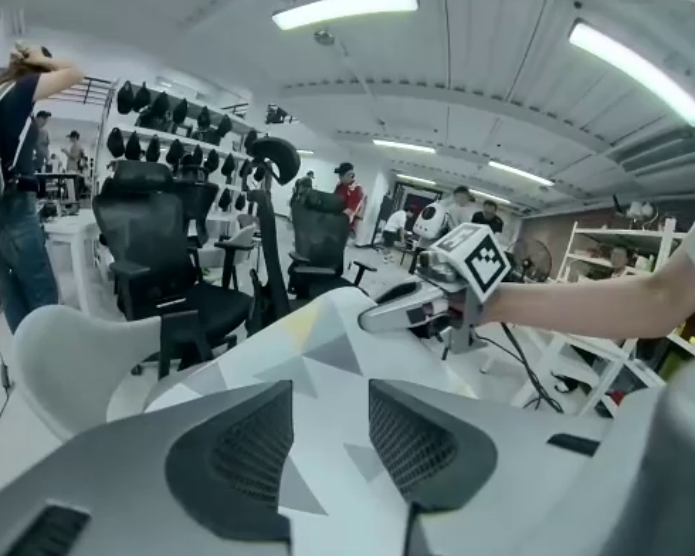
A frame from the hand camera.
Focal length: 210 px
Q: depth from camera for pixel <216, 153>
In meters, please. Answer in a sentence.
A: Pixel <216, 153> appears at a camera distance of 1.958m.
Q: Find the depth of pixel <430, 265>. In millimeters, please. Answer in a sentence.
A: Relative to the camera, pixel <430, 265> sits at a depth of 265mm.
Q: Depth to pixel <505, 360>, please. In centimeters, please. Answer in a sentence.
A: The z-distance from the camera to pixel <505, 360> is 188.6cm.
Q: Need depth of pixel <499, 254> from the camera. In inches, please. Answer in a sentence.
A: The distance from the camera to pixel <499, 254> is 8.8in.
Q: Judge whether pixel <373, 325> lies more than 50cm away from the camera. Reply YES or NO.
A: NO
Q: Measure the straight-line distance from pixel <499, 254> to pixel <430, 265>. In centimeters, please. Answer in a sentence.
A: The actual distance between pixel <499, 254> and pixel <430, 265> is close to 8.5cm.
